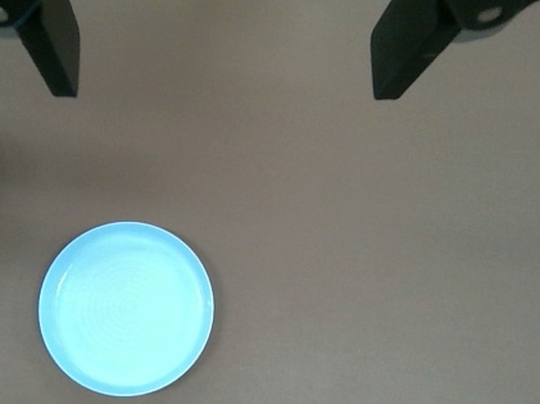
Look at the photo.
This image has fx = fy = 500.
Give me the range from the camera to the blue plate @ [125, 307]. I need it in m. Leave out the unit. 0.543
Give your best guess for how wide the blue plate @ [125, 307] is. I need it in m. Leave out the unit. 0.188
